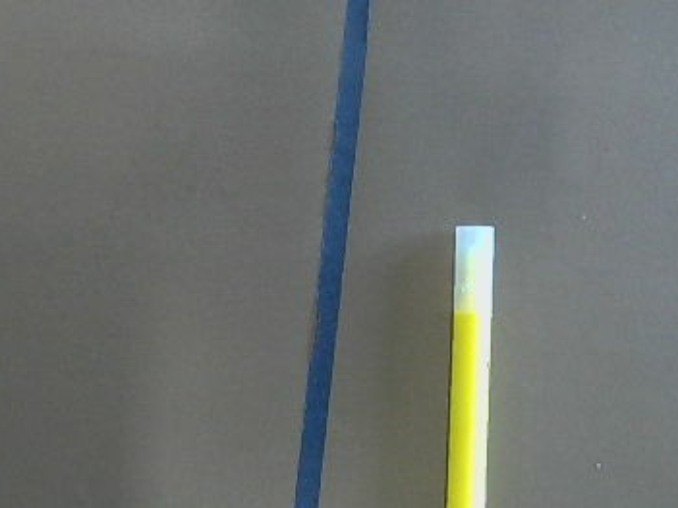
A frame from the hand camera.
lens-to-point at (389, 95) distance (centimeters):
37.6
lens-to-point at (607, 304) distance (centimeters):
38.0
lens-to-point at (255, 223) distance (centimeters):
37.1
